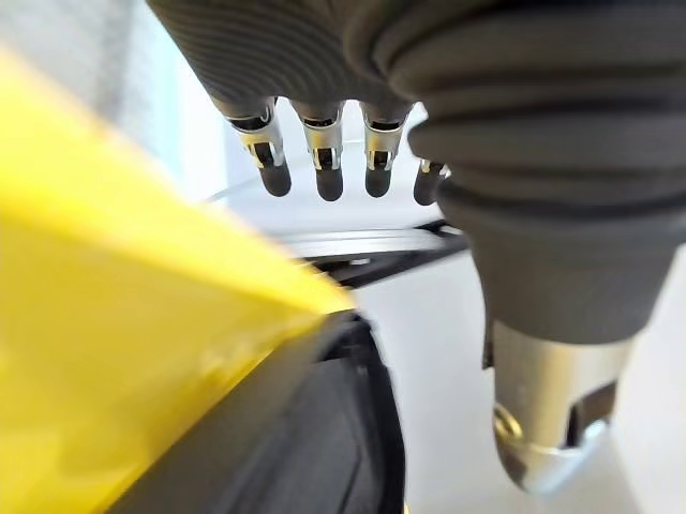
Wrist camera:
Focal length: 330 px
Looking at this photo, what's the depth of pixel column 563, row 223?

around 5.6 cm

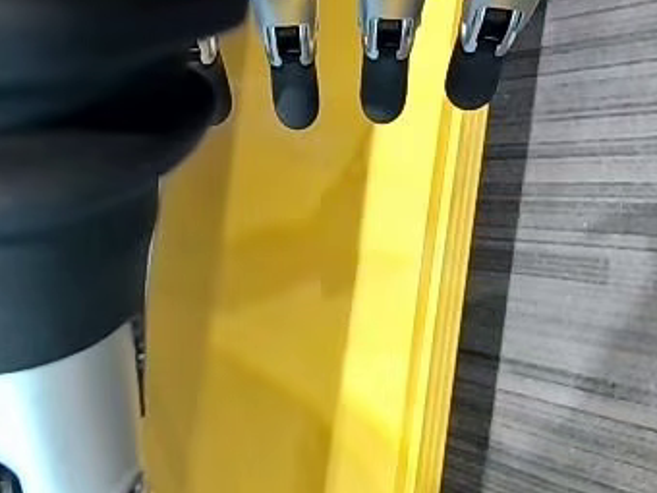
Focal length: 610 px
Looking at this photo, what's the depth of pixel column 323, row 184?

around 55.3 cm

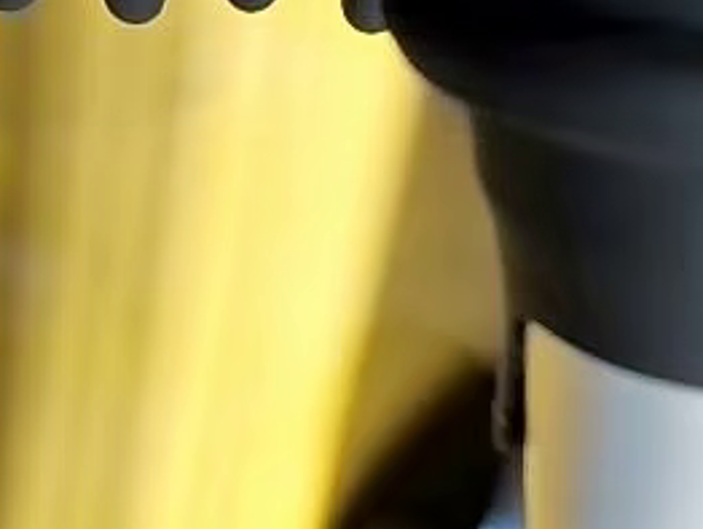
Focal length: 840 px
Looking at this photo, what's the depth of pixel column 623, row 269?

around 7.7 cm

